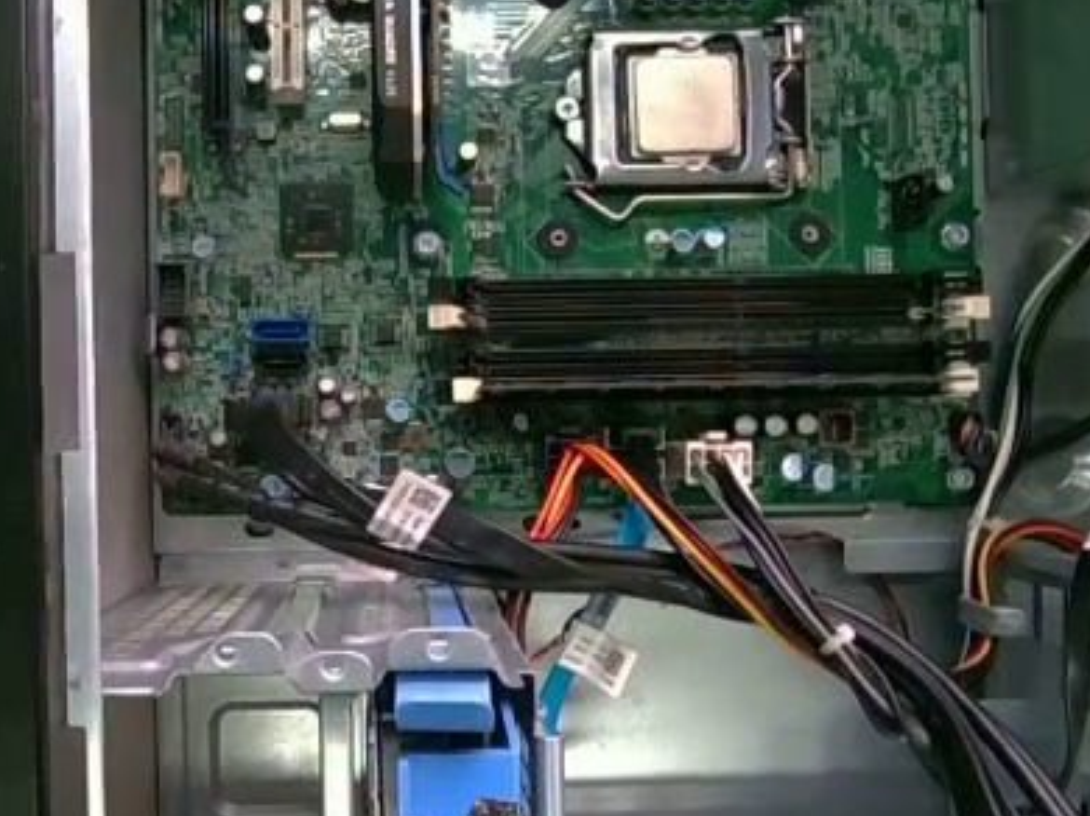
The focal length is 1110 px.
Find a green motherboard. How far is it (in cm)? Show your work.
Location: (563, 68)
Opposite edges: (155, 135), (974, 135)
Size in the image = 974 - 155 = 819 px
Actual size: about 24.4 cm
Distance from the camera = focal length * actual size / size in the image = 1110 * 24.4 / 819 = 33.1 cm
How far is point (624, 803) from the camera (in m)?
0.34
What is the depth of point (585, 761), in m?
0.34
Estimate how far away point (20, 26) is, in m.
0.17
